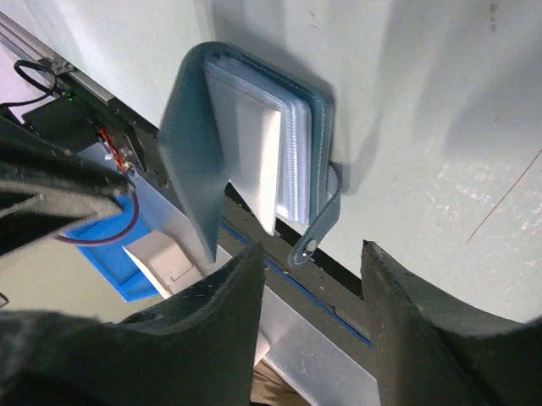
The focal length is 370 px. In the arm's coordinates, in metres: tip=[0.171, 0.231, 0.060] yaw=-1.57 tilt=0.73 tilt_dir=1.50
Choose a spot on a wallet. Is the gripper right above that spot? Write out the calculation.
Wallet: pixel (246, 127)
Where the gripper would land: (382, 182)
Gap right in the image: about -0.073 m
Gap up in the image: about 0.008 m
Image right, in the arm's axes = (cos(yaw), sin(yaw)) = (cos(-1.57), sin(-1.57)) = (0.001, -1.000)
Image up, in the arm's axes = (-sin(yaw), cos(yaw)) = (1.000, 0.001)
Move = gap right * image right + gap up * image up = -0.073 * (0.001, -1.000) + 0.008 * (1.000, 0.001) = (0.008, 0.073) m
Goal = tip + move = (0.171, 0.231) + (0.008, 0.073) = (0.179, 0.304) m
Distance to move = sqrt(0.008^2 + 0.073^2) = 0.073 m
Lined up (within 0.02 m)? 0.073 >= 0.02, so no
